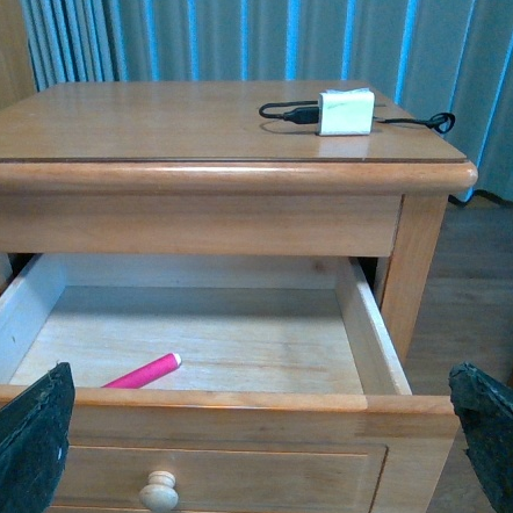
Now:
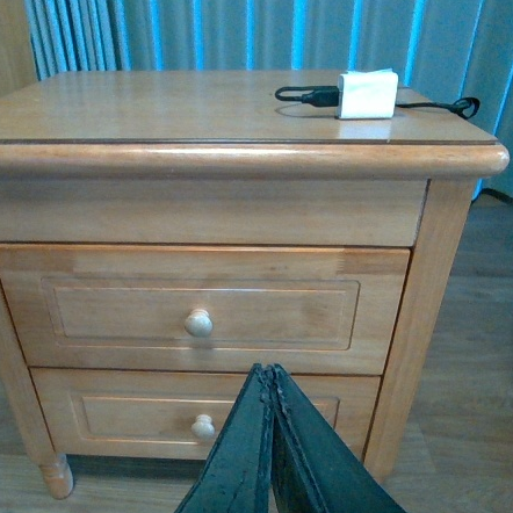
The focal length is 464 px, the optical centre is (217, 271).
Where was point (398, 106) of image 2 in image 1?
[377, 122]
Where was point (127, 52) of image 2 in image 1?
[123, 56]
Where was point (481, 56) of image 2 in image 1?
[472, 60]
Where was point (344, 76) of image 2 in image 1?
[323, 94]
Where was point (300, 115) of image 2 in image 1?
[282, 131]
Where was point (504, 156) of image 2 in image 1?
[472, 173]
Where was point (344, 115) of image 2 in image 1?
[323, 132]
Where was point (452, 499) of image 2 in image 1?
[435, 497]
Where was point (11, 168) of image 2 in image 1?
[7, 185]
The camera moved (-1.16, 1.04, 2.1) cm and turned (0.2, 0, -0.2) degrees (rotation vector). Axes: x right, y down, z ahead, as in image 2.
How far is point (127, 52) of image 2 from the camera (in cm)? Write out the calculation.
In image 1: (123, 56)
Lens distortion: small
Corrected for the turn = (123, 56) rotated by (-0.2, 0, 0.2) degrees = (124, 58)
Parallax in y = 58 − 52 = 6 px, too small to triangulate
Estimated depth ≈ 135.9 cm
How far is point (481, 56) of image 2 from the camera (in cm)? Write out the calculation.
In image 1: (472, 60)
Lens distortion: small
Corrected for the turn = (472, 60) rotated by (-0.2, 0, 0.2) degrees = (472, 63)
Parallax in x = 472 − 481 = -9 px, too small to triangulate
Estimated depth ≈ 131.8 cm
